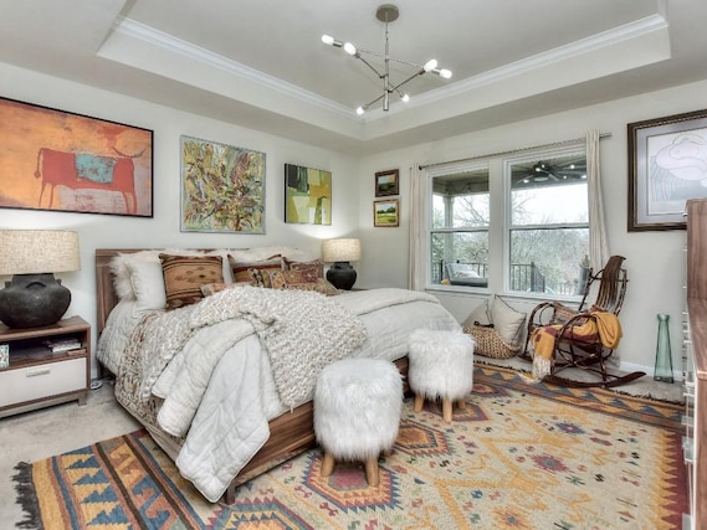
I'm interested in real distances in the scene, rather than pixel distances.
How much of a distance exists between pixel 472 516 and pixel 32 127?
3.74 meters

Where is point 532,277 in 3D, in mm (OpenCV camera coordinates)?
(1899, 131, 3975)

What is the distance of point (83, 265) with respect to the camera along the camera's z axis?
318 cm

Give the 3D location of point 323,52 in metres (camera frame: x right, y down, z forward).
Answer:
(-0.24, -1.76, 3.19)

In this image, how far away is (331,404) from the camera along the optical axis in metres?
1.78

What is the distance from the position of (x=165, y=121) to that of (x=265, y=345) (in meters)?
2.78

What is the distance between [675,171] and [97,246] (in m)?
4.77

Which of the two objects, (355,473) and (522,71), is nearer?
(355,473)

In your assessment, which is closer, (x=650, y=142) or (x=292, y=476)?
(x=292, y=476)

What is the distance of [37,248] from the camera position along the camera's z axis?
2.54 metres

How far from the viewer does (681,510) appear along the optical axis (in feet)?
4.94

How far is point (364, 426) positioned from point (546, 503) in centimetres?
84

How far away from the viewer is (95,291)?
10.6ft

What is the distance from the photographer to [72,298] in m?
3.11

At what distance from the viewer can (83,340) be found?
8.98 ft

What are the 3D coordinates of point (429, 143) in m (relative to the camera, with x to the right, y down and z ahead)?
(0.93, -1.48, 4.64)

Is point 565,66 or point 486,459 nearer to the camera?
point 486,459

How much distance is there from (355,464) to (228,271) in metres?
2.28

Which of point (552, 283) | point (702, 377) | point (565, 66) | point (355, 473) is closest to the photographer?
point (702, 377)

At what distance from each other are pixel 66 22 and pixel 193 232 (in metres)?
1.82

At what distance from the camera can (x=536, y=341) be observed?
10.0 ft

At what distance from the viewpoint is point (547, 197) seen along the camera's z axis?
12.7ft

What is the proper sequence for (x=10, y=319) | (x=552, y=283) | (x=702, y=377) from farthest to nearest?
(x=552, y=283) → (x=10, y=319) → (x=702, y=377)
